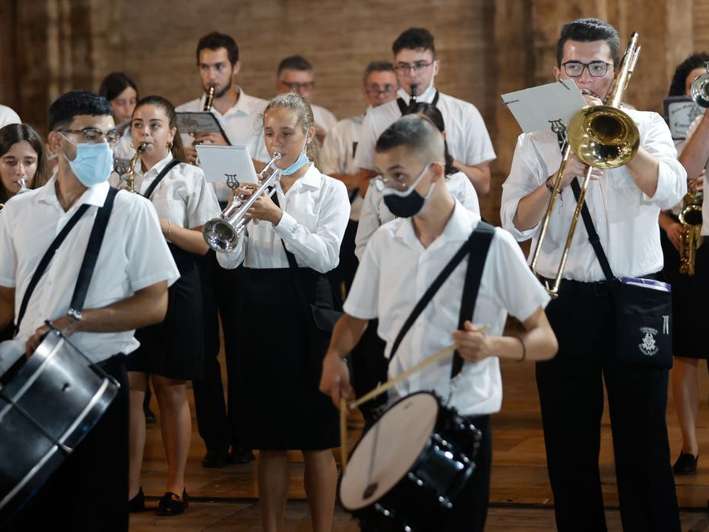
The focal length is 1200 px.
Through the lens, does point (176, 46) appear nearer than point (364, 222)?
No

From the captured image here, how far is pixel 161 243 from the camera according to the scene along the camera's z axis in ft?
12.4

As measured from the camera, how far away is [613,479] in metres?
5.81

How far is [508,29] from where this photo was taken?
9.93m

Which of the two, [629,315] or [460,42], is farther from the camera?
[460,42]

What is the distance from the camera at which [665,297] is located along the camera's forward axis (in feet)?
13.5

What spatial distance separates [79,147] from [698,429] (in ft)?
14.3

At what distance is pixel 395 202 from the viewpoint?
337 centimetres

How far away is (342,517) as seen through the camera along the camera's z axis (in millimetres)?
5390

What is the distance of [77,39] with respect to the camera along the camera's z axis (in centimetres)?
1126

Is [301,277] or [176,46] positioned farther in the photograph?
[176,46]

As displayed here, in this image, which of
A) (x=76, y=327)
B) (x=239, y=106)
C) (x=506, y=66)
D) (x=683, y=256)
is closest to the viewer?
(x=76, y=327)

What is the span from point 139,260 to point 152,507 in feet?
7.07

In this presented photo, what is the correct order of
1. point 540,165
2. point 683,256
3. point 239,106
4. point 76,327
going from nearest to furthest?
1. point 76,327
2. point 540,165
3. point 683,256
4. point 239,106

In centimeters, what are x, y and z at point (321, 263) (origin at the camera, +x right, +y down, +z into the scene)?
(-13, -1, 464)

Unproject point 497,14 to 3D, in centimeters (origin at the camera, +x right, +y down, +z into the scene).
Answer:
(118, -208, 994)

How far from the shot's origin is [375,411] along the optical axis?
136 inches

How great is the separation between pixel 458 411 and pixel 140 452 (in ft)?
8.10

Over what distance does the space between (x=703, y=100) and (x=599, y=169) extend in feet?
3.85

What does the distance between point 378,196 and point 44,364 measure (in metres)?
3.01

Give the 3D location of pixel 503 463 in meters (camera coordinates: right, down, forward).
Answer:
(0.76, 1.01, 6.14)

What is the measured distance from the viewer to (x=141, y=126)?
18.6ft

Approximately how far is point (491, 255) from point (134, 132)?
9.10 ft
